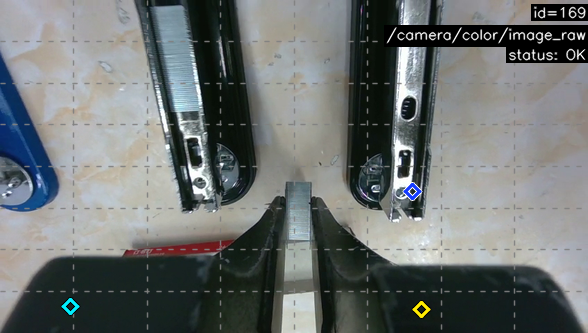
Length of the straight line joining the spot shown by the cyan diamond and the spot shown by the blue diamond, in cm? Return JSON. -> {"estimate_cm": 12.3}
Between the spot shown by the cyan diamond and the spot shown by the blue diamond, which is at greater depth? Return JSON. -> {"estimate": "spot shown by the blue diamond"}
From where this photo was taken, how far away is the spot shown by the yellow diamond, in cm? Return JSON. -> {"estimate_cm": 3.0}
